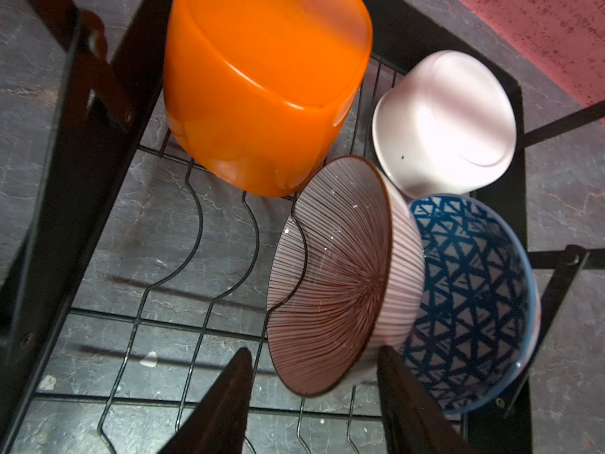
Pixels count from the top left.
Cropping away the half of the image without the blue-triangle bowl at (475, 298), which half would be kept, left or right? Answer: right
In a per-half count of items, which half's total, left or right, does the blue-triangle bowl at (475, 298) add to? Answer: right
